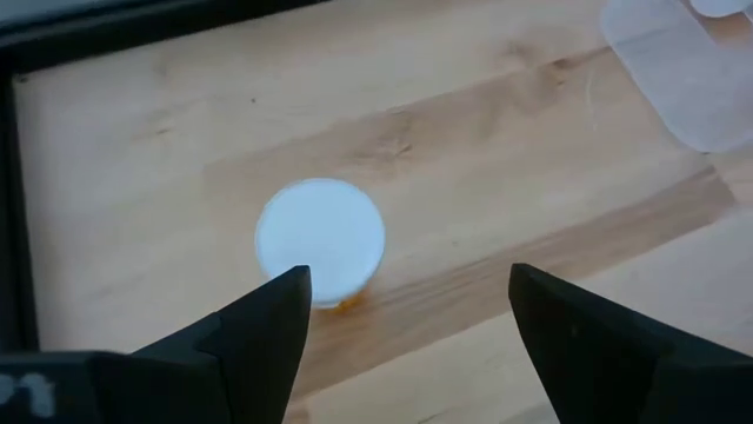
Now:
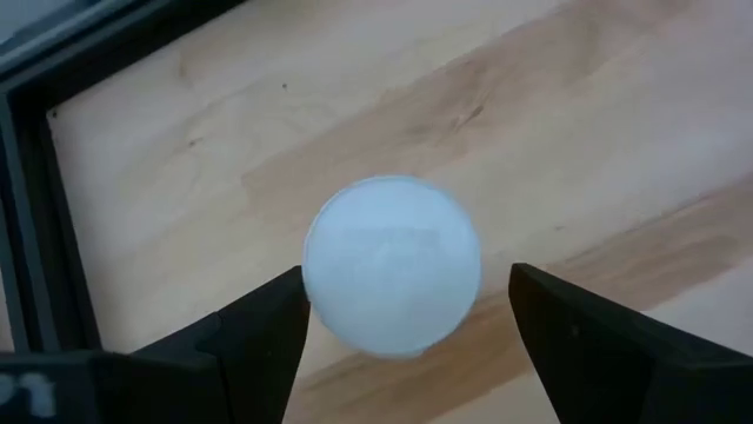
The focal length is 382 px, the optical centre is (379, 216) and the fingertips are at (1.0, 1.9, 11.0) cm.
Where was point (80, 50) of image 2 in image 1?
[66, 30]
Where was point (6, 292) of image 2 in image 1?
out of view
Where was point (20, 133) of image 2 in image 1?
out of view
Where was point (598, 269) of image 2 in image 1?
[476, 278]
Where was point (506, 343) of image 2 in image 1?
[407, 325]
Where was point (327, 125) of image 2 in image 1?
[285, 139]
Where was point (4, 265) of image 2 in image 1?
out of view
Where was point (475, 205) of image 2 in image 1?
[395, 218]
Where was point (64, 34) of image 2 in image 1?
[52, 13]
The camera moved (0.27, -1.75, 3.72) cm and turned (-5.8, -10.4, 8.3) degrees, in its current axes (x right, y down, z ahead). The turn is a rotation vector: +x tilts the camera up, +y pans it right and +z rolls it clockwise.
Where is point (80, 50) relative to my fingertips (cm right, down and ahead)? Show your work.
Same point in image 1: (66, 30)
Lens distortion: small
Without the rotation = (66, 30) rotated by (5.8, 10.4, -8.3) degrees = (134, 47)
Shift in x = 134 − 80 = 54 px
Pixels from centre = 134 − 379 = -245 px
Depth = (focal length × move right − pixels from centre × move ahead) / shift = (382 × 0.27 − (-245) × 3.72) / 54 = (103.14 − (-911.4)) / 54 = 1014.54 / 54 = 18.8 cm
Right of the camera ≈ -14.9 cm
Down from the camera ≈ -8.2 cm
Offset = (right, down, depth) − fingertips = (-14.9, -8.2, 18.8) − (1.0, 1.9, 11.0) = (-15.9, -10.1, 7.8) cm
Between the fingers? no
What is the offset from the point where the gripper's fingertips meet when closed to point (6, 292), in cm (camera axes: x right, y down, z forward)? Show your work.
Same point in image 1: out of view, so can't triangulate
Estimated depth ≈ 16.2 cm
Right of the camera ≈ -16.0 cm
Down from the camera ≈ 3.3 cm
Offset = (right, down, depth) − fingertips = (-16.0, 3.3, 16.2) − (1.0, 1.9, 11.0) = (-17.0, 1.4, 5.2) cm
Between the fingers? no
